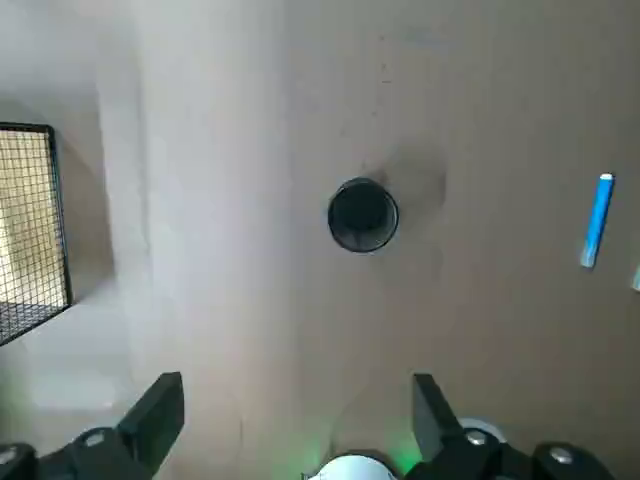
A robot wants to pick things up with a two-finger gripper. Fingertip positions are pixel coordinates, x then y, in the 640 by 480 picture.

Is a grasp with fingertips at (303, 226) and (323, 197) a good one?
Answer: No

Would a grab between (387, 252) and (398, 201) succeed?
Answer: Yes

